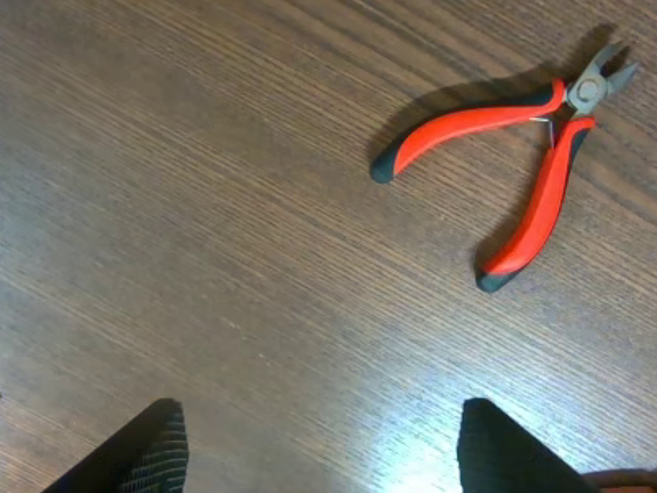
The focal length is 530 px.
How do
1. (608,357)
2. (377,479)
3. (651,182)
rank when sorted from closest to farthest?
(651,182)
(608,357)
(377,479)

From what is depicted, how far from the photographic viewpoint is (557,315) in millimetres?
244

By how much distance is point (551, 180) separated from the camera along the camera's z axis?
0.220 meters

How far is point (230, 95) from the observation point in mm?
232

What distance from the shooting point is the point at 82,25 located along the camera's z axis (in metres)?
0.229

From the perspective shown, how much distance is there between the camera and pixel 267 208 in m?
0.243

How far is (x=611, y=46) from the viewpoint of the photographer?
212 millimetres

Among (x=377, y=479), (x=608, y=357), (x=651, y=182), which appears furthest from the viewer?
(x=377, y=479)

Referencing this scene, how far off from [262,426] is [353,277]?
92 mm

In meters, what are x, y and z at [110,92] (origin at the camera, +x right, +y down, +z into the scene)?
(-0.099, -0.070, 0.236)

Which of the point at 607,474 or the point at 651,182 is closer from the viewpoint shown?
the point at 651,182

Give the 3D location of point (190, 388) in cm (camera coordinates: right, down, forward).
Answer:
(-7.0, 7.2, 26.9)

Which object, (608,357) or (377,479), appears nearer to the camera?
(608,357)

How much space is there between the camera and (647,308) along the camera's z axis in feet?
0.786

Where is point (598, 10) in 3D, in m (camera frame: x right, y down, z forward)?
(0.108, -0.095, 0.212)

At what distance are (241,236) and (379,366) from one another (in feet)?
0.295

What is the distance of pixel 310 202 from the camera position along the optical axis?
0.789 feet

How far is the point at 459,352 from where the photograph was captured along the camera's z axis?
25.2 cm

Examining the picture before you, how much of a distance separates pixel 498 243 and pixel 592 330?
59mm

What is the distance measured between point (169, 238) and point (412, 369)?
5.16 inches

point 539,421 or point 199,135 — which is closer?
point 199,135

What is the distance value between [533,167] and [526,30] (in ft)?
0.186

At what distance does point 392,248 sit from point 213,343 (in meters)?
0.099
